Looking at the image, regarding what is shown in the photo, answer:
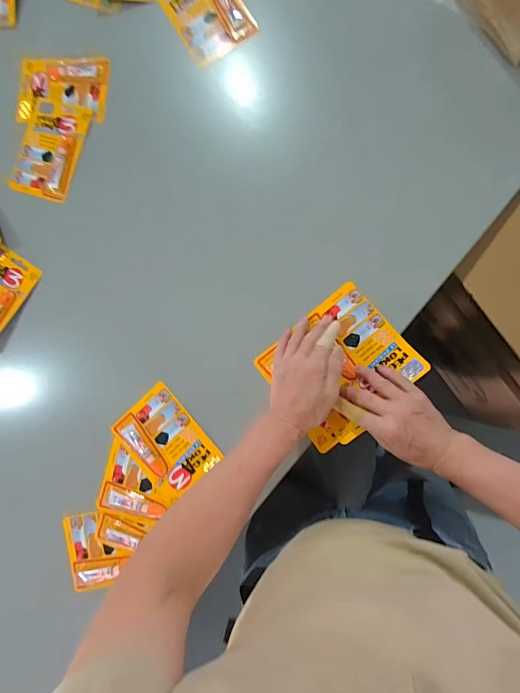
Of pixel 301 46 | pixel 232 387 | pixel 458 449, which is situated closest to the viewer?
pixel 458 449

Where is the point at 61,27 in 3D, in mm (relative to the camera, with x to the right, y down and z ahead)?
(-337, -541, 604)

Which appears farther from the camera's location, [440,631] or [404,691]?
[440,631]

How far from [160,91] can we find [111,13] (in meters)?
0.149

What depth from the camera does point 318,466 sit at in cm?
120.1

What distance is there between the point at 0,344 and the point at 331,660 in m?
0.627

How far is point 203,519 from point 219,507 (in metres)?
0.021

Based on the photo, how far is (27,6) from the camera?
0.609 m

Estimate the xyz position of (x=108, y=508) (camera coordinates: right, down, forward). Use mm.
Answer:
(-226, 243, 534)

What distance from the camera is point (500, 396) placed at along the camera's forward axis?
2.914 ft

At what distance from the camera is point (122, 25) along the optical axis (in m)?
0.589

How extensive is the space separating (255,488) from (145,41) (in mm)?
708

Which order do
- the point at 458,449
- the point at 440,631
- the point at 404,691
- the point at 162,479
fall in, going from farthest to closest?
the point at 162,479 > the point at 458,449 > the point at 440,631 > the point at 404,691

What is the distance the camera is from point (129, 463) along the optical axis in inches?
21.33

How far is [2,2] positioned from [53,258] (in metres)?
0.449

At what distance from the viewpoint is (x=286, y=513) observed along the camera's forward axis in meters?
1.159

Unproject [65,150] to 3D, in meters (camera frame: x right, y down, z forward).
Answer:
(-0.317, -0.320, 0.581)

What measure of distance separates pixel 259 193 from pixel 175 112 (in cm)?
20.0

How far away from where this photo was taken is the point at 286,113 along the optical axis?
25.25 inches

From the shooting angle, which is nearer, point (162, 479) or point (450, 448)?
point (450, 448)

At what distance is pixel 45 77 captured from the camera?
0.595 metres

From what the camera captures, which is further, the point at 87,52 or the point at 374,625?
the point at 87,52

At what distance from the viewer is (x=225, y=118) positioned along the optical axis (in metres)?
0.637
